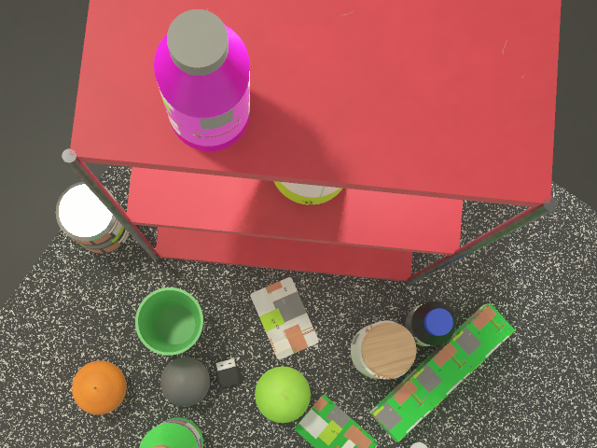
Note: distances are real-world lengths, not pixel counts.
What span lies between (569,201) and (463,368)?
25.4cm

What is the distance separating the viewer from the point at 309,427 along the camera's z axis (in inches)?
44.81

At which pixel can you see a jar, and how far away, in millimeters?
[383,350], 1048 millimeters

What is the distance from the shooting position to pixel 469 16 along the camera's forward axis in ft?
2.068

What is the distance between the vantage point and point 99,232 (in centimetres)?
103.9

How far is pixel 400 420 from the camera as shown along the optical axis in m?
1.108

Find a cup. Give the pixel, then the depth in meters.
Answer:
[169,321], 1.145 meters

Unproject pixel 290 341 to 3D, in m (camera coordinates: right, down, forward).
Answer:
(-0.009, 0.140, 1.152)

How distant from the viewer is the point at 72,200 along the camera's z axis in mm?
1043

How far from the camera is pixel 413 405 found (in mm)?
1111

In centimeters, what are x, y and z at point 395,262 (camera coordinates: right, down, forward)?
(11.7, 4.6, 115.7)

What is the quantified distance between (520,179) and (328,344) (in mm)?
576

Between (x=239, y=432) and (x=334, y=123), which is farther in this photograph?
(x=239, y=432)

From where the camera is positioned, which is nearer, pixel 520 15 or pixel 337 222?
pixel 520 15

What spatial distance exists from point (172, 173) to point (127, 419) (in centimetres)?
38.0

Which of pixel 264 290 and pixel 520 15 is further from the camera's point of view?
pixel 264 290

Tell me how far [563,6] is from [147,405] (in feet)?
4.701

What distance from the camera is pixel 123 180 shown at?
1.172m

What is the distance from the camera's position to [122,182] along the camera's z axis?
1171 millimetres
